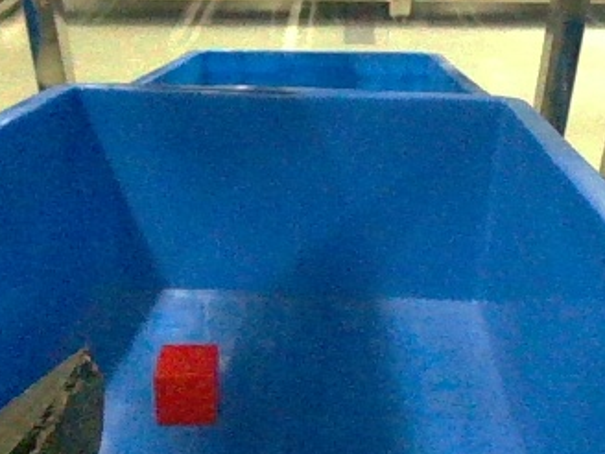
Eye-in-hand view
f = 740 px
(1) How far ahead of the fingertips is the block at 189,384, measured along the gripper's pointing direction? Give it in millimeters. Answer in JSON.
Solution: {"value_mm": 249}
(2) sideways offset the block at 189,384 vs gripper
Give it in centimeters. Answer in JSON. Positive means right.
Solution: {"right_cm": -10}
